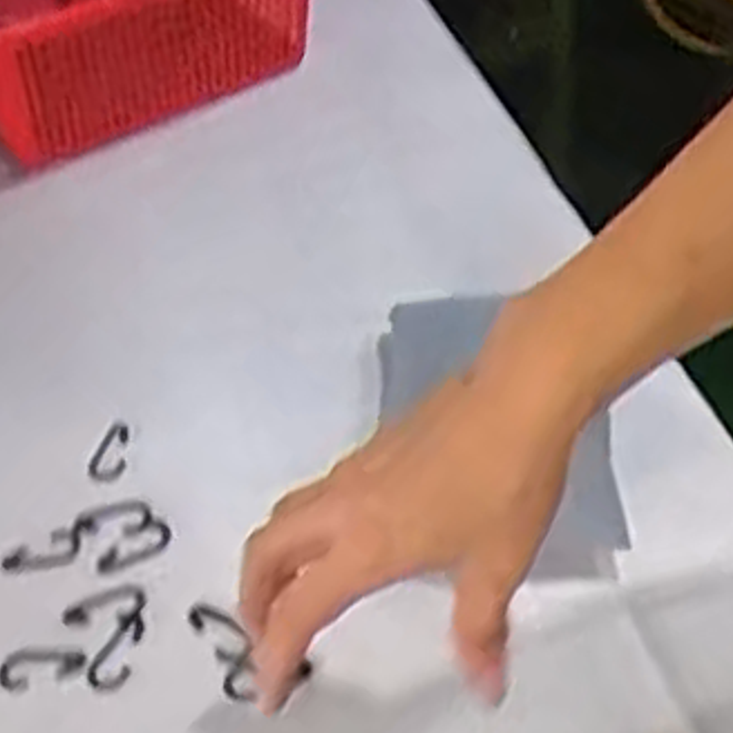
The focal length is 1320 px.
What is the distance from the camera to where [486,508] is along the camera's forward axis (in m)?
0.429

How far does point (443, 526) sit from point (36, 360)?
0.345 m

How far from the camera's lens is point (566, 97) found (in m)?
1.638

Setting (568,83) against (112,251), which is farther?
(568,83)

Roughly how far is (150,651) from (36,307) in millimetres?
239

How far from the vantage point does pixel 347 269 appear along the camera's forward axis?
0.799m

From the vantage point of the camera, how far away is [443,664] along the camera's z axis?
56.1cm

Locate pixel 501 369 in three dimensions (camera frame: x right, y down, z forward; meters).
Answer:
(0.045, 0.001, 0.437)

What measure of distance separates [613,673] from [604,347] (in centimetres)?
18.4

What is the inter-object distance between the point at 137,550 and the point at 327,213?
282 millimetres

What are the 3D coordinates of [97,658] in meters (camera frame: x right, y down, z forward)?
(-0.115, 0.124, 0.575)

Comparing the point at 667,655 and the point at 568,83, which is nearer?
the point at 667,655

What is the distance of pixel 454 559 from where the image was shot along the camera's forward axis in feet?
1.424

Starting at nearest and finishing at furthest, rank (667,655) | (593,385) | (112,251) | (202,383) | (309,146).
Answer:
(593,385)
(667,655)
(202,383)
(112,251)
(309,146)

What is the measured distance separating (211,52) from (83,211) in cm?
15.8

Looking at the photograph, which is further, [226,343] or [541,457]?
[226,343]

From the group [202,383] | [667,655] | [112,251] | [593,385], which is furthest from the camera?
[112,251]

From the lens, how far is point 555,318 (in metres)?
0.435

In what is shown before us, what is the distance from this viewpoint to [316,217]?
0.811 m

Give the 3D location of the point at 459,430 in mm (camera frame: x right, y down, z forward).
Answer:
(30, 21, 432)

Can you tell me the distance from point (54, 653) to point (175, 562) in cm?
6.6

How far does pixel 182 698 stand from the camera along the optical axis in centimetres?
56.5

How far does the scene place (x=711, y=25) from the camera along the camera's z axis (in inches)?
60.14
